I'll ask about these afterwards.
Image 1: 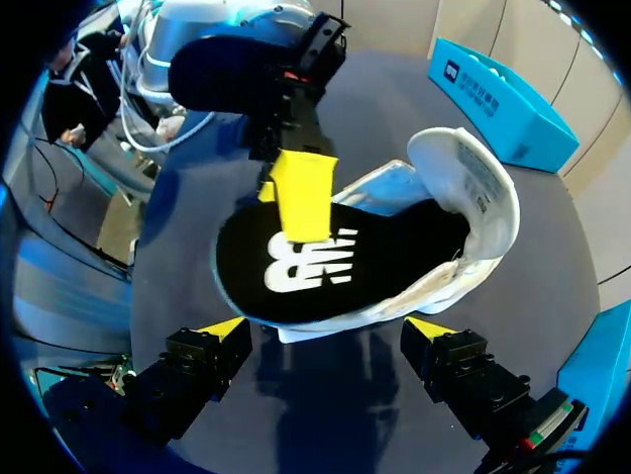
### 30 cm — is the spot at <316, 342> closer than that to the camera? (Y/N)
Y

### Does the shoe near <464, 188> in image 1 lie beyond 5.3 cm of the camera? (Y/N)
Y

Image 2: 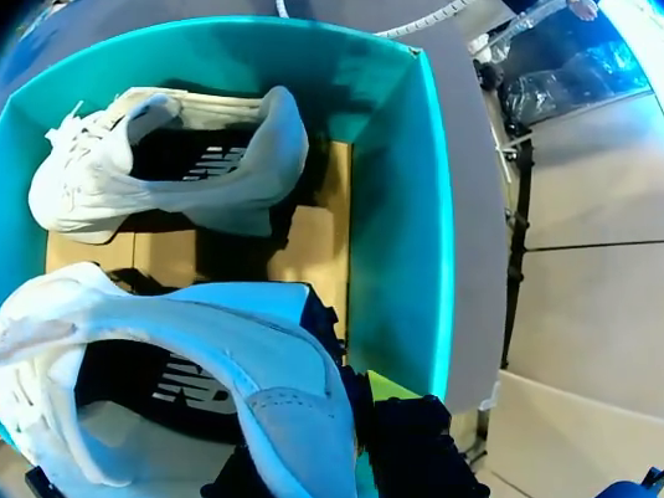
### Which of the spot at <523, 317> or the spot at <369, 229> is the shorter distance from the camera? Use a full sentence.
Of the spot at <369, 229> and the spot at <523, 317>, the one nearer the lens is the spot at <369, 229>.

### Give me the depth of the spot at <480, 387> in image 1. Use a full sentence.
From the lens, the spot at <480, 387> in image 1 is about 3.9 cm away.

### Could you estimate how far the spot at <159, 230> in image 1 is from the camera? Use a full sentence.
Seen from the camera, the spot at <159, 230> in image 1 lies at a depth of 25.2 cm.

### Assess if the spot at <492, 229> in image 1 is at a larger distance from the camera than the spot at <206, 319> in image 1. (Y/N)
N

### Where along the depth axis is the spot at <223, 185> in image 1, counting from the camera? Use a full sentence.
The distance between the lens and the spot at <223, 185> in image 1 is 27.3 cm.

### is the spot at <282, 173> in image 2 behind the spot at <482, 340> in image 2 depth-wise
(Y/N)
N

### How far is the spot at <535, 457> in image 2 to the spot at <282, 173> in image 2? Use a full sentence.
In the real scene, the spot at <535, 457> in image 2 and the spot at <282, 173> in image 2 are separated by 155.1 cm, point to point.

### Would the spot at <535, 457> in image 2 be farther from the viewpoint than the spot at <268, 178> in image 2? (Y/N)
Y

